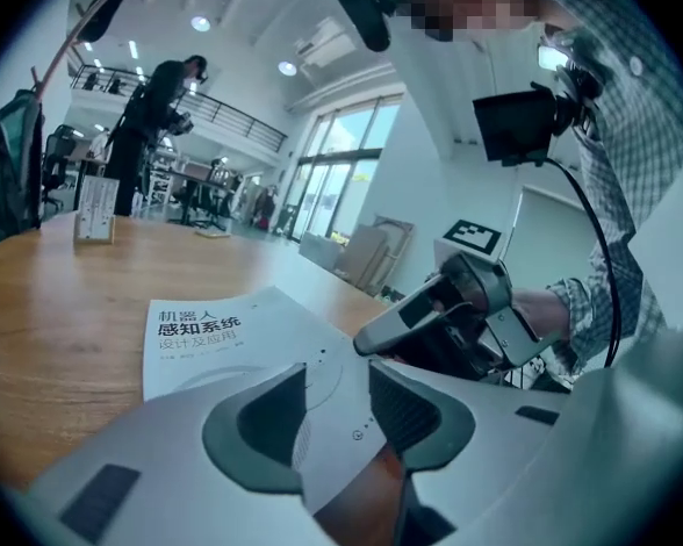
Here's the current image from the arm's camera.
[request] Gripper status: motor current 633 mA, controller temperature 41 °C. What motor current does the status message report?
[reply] The reported motor current is 633 mA.
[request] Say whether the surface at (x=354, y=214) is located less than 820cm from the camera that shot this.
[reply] yep
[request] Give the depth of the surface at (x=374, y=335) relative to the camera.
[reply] The camera's distance to the surface at (x=374, y=335) comes out to 15.2cm.
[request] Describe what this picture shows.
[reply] A fisheye view from a gripper shows a printed booklet with Chinese text on a wooden table, with a person in a checked shirt holding another gripper-like device and someone in dark clothes standing in the bright, high-ceilinged room behind.
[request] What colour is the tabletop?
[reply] The tabletop is brown.
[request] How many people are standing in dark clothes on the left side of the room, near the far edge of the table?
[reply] There is one person standing there.
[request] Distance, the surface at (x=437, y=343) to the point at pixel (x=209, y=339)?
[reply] The straight-line distance between the surface at (x=437, y=343) and the point at pixel (x=209, y=339) is 23.3cm.
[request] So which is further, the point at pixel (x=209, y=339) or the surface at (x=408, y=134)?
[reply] Between the point at pixel (x=209, y=339) and the surface at (x=408, y=134), the more distant from the lens is the surface at (x=408, y=134).
